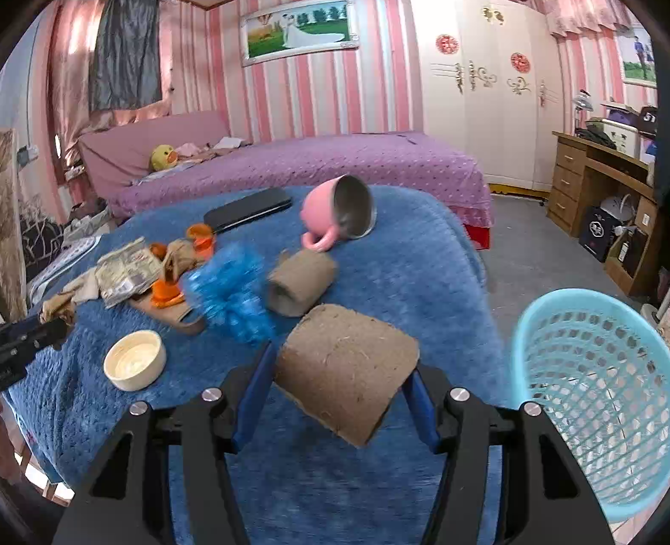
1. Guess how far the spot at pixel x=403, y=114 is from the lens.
Roughly 2426 mm.
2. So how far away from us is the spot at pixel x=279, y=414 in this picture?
That's 142 mm.
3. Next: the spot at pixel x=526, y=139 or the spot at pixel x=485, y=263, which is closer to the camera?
That's the spot at pixel x=485, y=263.
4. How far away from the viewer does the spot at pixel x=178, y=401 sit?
It's about 146 mm away.
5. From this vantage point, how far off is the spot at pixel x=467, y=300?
The camera is 208 mm from the spot at pixel x=467, y=300.
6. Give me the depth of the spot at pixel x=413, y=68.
I'd say 2105 mm.
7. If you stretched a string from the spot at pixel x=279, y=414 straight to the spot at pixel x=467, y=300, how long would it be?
My estimate is 175 mm.
